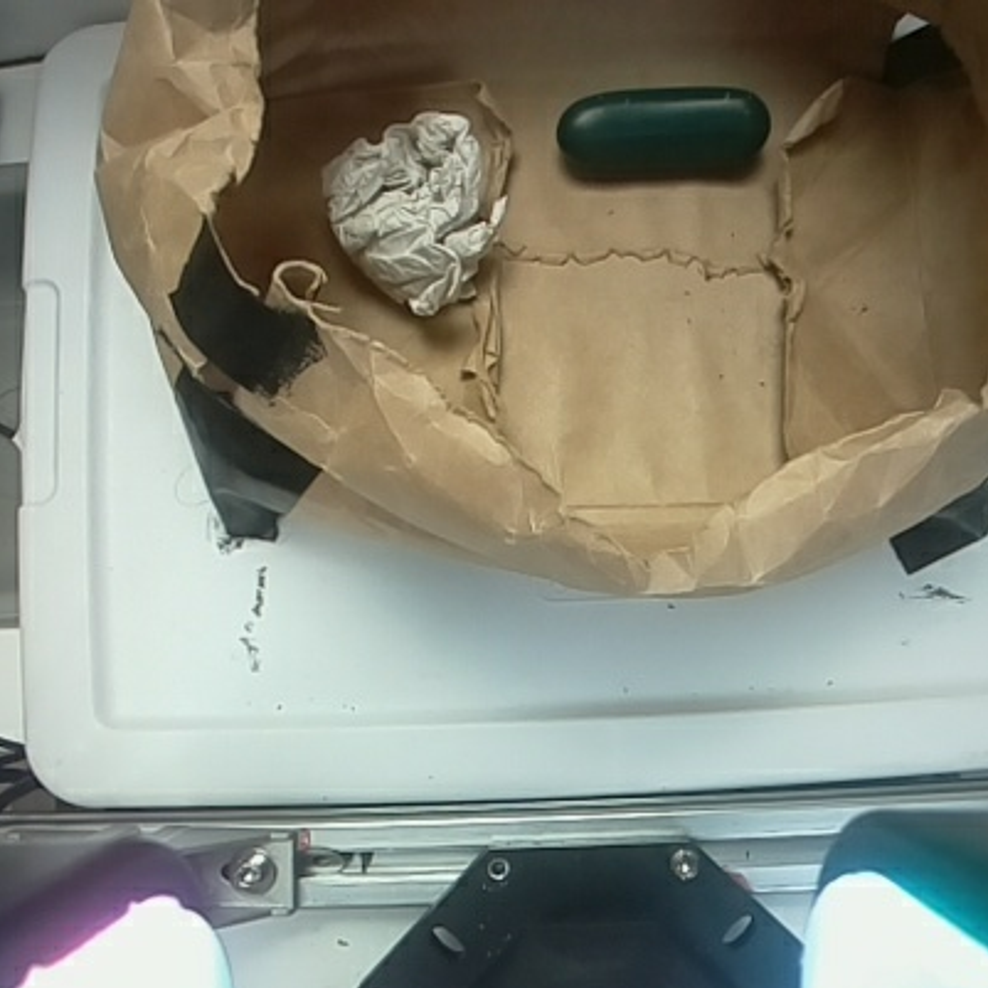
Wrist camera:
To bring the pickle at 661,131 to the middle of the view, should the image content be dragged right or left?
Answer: Left
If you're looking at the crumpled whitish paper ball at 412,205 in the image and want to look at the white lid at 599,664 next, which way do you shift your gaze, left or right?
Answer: Right
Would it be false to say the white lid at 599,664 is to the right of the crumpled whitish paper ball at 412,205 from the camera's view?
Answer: No
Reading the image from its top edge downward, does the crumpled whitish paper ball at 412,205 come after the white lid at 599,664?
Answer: No
